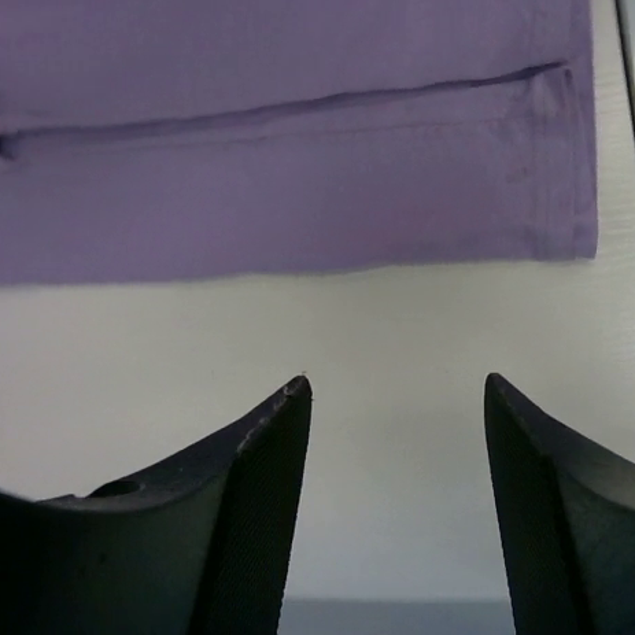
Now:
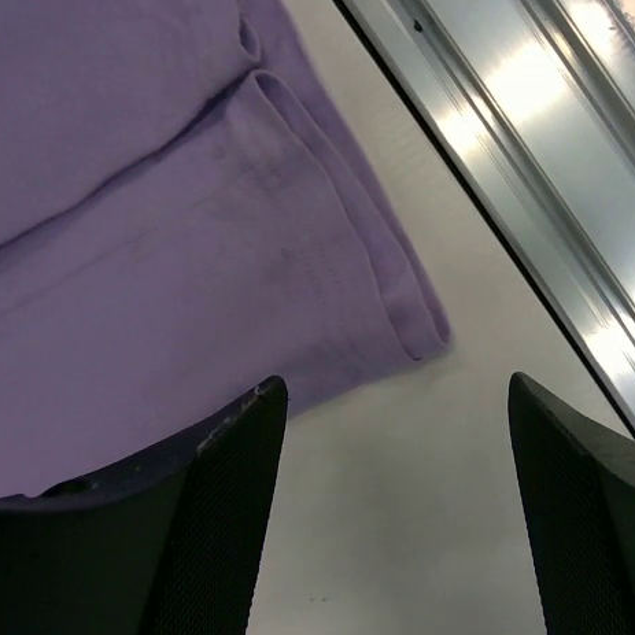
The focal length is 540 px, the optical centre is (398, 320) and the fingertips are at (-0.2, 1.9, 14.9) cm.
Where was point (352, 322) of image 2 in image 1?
[550, 223]
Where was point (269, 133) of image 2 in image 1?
[552, 101]
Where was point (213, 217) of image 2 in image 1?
[491, 132]
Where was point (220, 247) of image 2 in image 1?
[488, 150]
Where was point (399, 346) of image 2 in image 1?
[570, 247]
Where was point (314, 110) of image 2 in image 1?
[583, 100]
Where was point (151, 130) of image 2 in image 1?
[481, 68]
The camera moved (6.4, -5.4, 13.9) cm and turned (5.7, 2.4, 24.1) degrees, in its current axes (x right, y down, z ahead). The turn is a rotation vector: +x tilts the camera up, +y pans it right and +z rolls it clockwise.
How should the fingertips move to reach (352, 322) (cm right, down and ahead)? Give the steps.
Match in image 1: (550, 223)
Lens distortion: small
Corrected for the turn = (550, 223) rotated by (-5.7, -2.4, -24.1) degrees = (484, 229)
Parallax in x = 484 - 352 = 132 px
Pixels from centre = 484 - 398 = 86 px
Depth = (focal length × move right - pixels from centre × move ahead) / parallax = (540 × 6.4 - 86 × 13.9) / 132 = (3456 - 1195.4) / 132 = 2260.6 / 132 = 17.1 cm
Right of the camera = (x - centre x) × depth / focal length = (352 - 398) × 17.1 / 540 = -1.5 cm
Down from the camera = (y - centre y) × depth / focal length = (322 - 320) × 17.1 / 540 = 0.1 cm
Offset = (right, down, depth) - fingertips = (-1.5, 0.1, 17.1) - (-0.2, 1.9, 14.9) = (-1.3, -1.8, 2.2) cm
Would closing now pinch that exact spot? no
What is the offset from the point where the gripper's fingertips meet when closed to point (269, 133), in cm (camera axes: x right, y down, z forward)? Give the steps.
Match in image 1: (552, 101)
Lens distortion: small
Corrected for the turn = (552, 101) rotated by (-5.7, -2.4, -24.1) degrees = (436, 125)
Parallax in x = 436 - 269 = 167 px
Pixels from centre = 436 - 398 = 38 px
Depth = (focal length × move right - pixels from centre × move ahead) / parallax = (540 × 6.4 - 38 × 13.9) / 167 = (3456 - 528.2) / 167 = 2927.8 / 167 = 17.5 cm
Right of the camera = (x - centre x) × depth / focal length = (269 - 398) × 17.5 / 540 = -4.2 cm
Down from the camera = (y - centre y) × depth / focal length = (133 - 320) × 17.5 / 540 = -6.1 cm
Offset = (right, down, depth) - fingertips = (-4.2, -6.1, 17.5) - (-0.2, 1.9, 14.9) = (-4.0, -8.0, 2.6) cm
Would closing now pinch that exact spot? no
